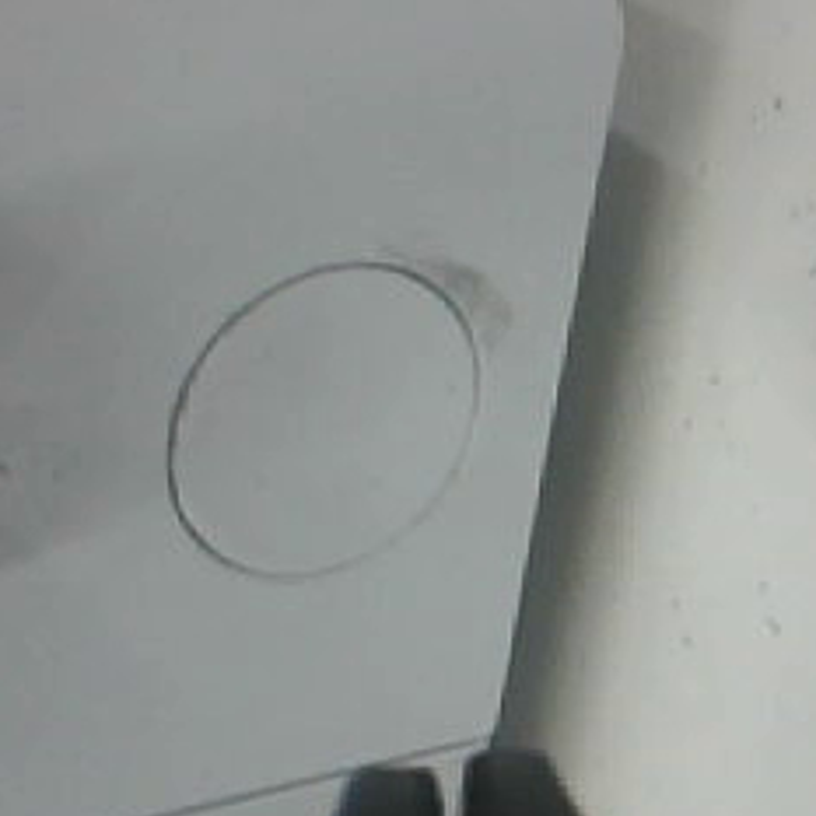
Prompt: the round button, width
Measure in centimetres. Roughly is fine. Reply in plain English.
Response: The round button: about 3 centimeters.

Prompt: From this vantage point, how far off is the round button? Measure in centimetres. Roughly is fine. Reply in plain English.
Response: Roughly 17 centimeters from the viewpoint.

